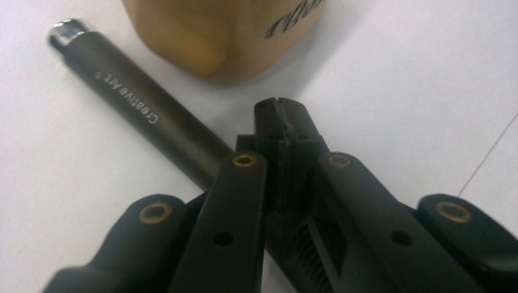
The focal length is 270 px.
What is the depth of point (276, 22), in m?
0.08
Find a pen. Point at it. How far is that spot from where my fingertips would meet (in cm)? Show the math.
Where the fingertips would meet: at (270, 135), depth ≈ 10.8 cm
Pen: at (137, 110), depth ≈ 9.7 cm
Forward = object depth − fingertip depth = 9.7 − 10.8 = -1.1 cm
Right of the fingertips ≈ -4.9 cm
Down from the fingertips ≈ -0.9 cm
Distance = √(forward² + right² + down²) = √((-1.1)² + (-4.9)² + (-0.9)²) = 5.1 cm
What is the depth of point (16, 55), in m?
0.11
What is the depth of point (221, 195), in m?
0.07
